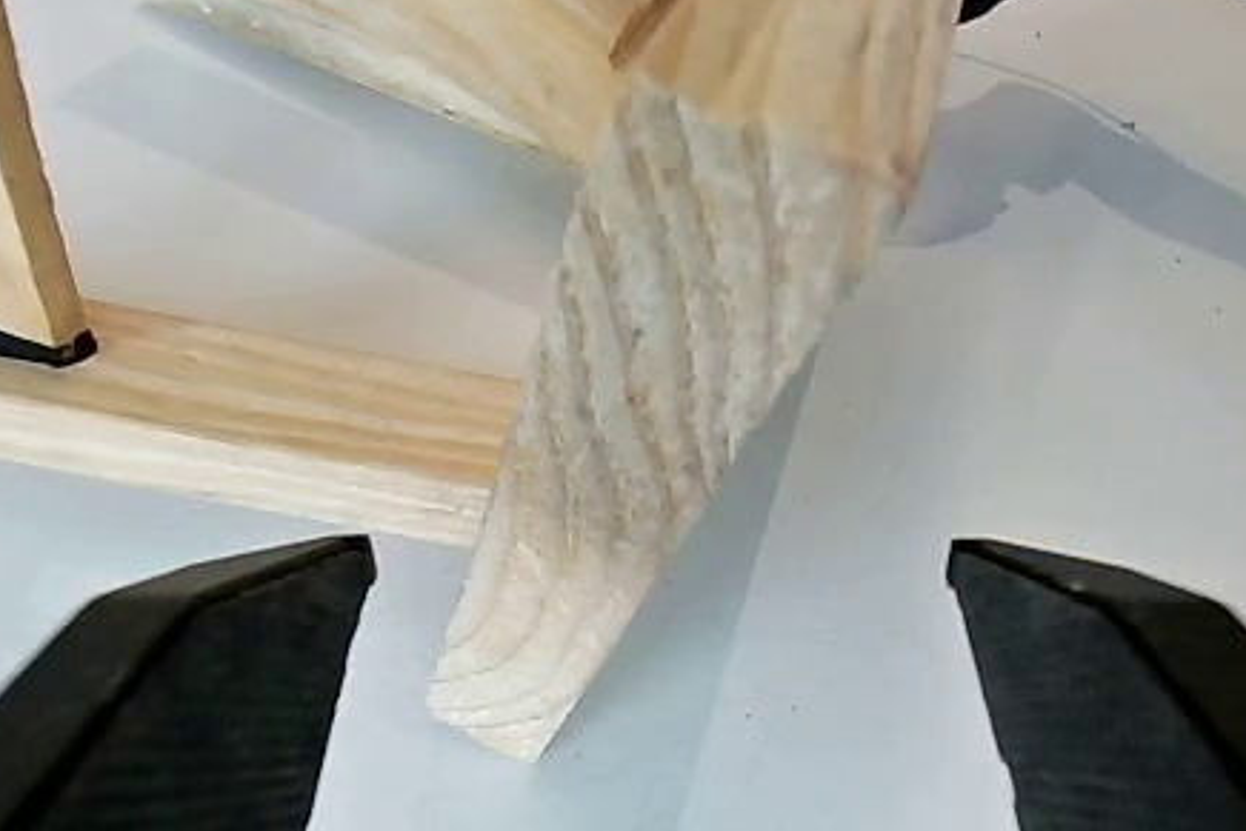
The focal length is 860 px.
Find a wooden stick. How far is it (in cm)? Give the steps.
Location: (767, 141)
Edges: (589, 171), (840, 296)
Size in pixels = √((840 − 589)² + (296 − 171)²) = 280 px
True size ≈ 2.7 cm
Depth = focal length × true size ÷ size in pixels = 860 × 2.7 ÷ 280 = 8.3 cm
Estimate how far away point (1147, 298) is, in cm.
32.7
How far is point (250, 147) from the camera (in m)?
0.27
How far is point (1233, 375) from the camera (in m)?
0.31
